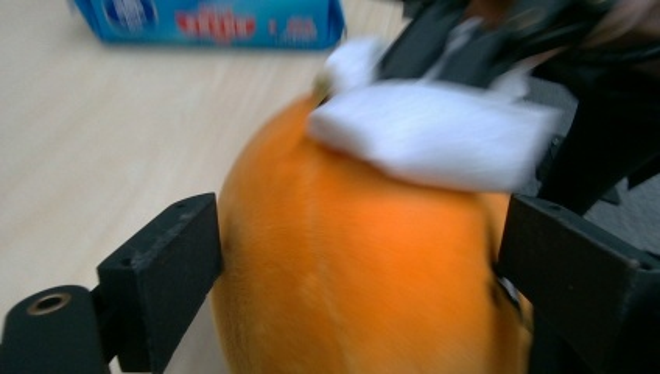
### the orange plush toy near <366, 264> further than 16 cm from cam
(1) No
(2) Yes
1

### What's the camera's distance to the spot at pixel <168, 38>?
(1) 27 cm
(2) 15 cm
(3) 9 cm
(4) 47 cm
1

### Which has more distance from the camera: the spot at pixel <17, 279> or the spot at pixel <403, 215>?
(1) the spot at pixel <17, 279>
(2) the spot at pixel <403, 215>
1

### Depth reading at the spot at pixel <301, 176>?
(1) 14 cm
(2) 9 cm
2

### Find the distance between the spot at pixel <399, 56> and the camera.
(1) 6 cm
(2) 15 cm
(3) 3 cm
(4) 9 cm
4

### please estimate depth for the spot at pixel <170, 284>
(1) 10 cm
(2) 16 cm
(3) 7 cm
3

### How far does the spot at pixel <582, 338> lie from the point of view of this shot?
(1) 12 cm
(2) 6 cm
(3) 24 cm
2

